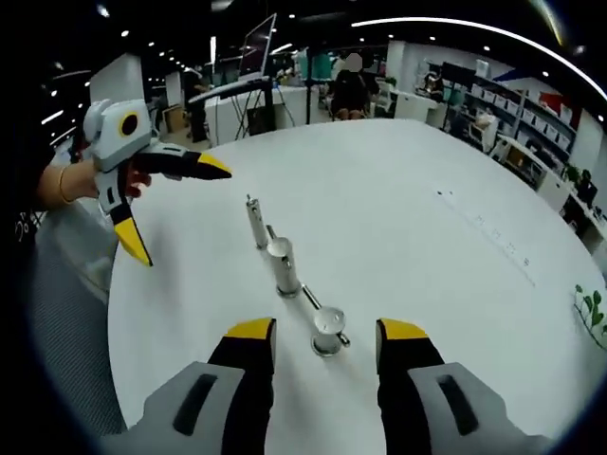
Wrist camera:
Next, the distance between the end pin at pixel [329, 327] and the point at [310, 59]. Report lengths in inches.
~74.3 in
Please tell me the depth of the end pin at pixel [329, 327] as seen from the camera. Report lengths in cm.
~10.9 cm
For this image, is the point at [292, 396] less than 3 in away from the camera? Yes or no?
no
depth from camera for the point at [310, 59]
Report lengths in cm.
~123.3 cm
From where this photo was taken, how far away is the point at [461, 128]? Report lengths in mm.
~2939 mm
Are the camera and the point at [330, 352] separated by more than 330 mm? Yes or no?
no
